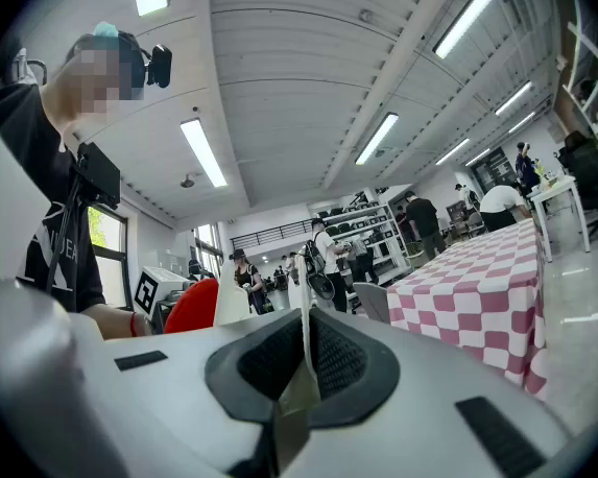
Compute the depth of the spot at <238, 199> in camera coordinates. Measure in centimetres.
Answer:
It's about 365.0 cm away.
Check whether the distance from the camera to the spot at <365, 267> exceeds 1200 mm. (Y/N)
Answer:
Y
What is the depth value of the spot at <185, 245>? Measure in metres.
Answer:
It's about 4.004 m away.
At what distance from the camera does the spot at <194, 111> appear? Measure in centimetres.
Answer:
Looks like 131.5 cm.
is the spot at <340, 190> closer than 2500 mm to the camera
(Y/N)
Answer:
N
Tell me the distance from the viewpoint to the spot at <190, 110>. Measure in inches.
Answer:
I'd estimate 50.5 in.
